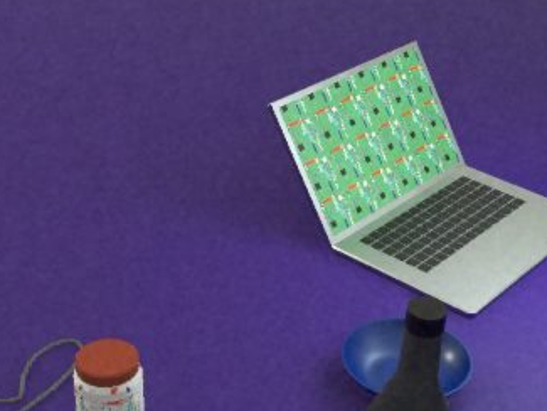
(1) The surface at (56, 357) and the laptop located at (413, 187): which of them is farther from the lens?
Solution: I think the laptop located at (413, 187).
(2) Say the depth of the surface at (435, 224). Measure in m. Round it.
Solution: Around 1.4 m.
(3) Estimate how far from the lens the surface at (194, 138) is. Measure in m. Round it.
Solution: Maybe 1.6 m.
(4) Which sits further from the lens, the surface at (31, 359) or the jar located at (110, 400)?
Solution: The surface at (31, 359) is further.
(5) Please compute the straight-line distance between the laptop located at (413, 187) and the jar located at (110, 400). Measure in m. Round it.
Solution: Around 0.7 m.
